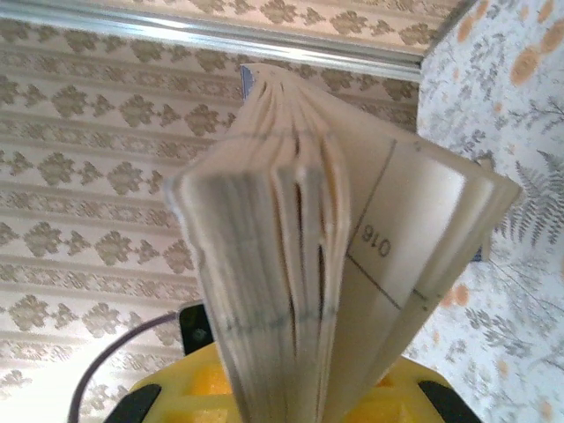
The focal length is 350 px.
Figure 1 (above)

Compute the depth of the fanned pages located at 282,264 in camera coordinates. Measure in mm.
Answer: 55 mm
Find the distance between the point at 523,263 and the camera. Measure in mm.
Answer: 354 mm
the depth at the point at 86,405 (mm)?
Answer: 652 mm
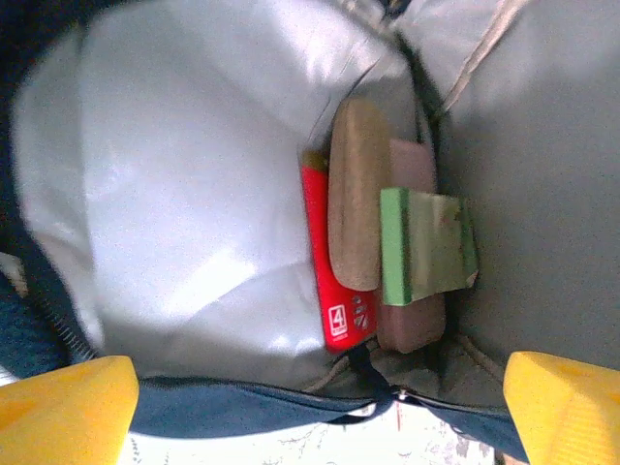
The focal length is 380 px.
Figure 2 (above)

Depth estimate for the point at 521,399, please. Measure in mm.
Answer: 87 mm
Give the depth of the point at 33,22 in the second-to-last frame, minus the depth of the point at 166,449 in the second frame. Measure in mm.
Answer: 463 mm
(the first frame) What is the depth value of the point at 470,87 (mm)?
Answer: 493 mm
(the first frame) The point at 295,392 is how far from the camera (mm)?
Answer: 59 mm
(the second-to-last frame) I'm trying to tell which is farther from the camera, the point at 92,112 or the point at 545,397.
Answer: the point at 92,112
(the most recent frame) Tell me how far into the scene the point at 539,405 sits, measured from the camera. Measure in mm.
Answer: 81 mm
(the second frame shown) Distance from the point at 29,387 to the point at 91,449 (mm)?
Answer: 18 mm
